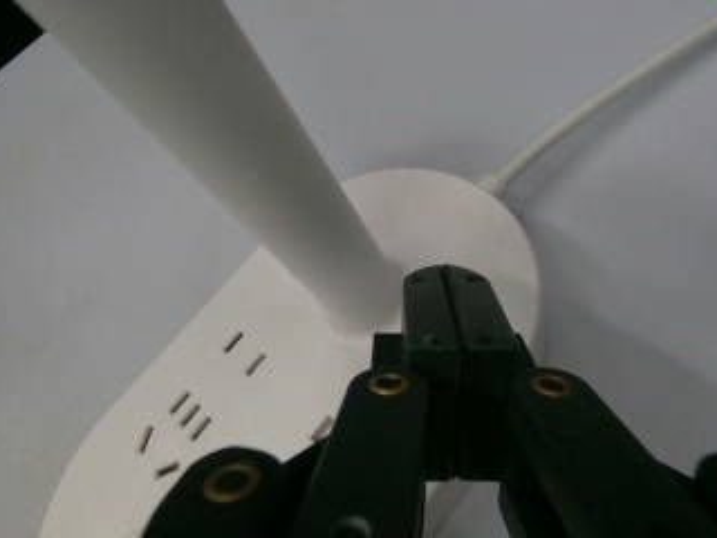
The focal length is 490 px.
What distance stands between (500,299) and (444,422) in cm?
6.6

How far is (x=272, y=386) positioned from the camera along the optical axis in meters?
0.146

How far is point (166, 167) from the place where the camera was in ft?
0.894

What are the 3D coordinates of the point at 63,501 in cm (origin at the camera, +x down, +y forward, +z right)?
(7.1, 15.4, -8.9)

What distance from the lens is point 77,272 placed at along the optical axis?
0.843 feet

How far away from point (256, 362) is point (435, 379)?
0.090 meters

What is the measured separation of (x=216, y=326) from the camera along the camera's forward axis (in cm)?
16.5

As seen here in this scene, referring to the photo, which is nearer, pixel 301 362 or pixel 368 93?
pixel 301 362

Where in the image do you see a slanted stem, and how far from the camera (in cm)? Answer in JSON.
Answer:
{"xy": [229, 158], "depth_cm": 8.3}

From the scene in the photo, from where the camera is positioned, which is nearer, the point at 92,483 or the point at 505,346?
the point at 505,346

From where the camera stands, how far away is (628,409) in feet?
0.441

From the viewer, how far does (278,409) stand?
0.141 meters

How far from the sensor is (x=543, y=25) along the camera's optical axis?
0.716 feet

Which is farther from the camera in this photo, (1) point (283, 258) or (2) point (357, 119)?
(2) point (357, 119)

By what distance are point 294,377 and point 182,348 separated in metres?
0.045

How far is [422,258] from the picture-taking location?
0.486 feet

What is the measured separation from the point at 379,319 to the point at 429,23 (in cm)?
18.3

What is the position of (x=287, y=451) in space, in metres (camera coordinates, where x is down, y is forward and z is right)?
(0.050, 0.134, -0.019)
